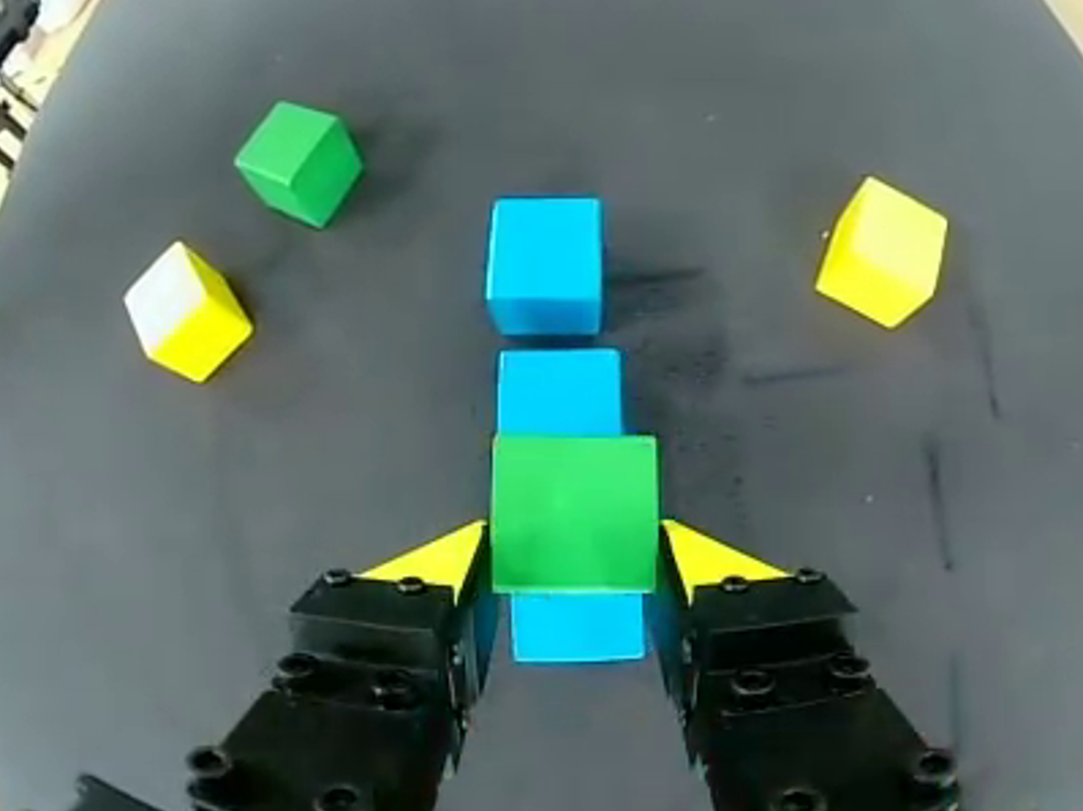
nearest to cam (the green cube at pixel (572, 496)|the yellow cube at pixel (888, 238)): green cube
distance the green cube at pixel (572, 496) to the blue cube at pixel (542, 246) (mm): 72
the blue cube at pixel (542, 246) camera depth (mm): 152
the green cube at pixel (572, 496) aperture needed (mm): 31
